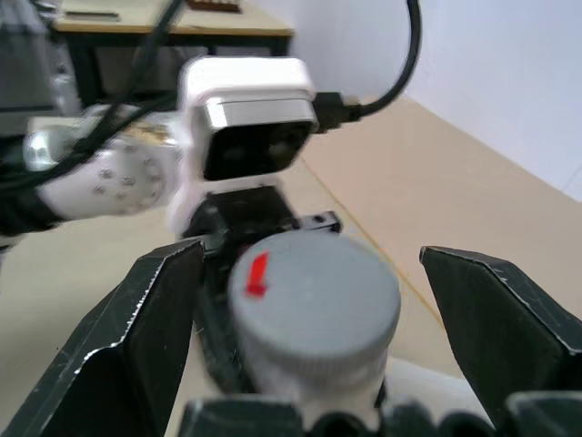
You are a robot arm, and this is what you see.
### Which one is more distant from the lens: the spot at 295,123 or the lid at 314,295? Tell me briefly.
The more distant is the spot at 295,123.

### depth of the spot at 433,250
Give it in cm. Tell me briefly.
9.6 cm.

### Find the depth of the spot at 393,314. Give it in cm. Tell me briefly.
The spot at 393,314 sits about 9.8 cm away.

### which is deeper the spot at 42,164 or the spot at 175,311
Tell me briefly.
Probably the spot at 42,164.

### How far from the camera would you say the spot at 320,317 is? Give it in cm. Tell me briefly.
That's 9.2 cm.

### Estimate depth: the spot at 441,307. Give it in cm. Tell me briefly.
Somewhere near 9.2 cm.

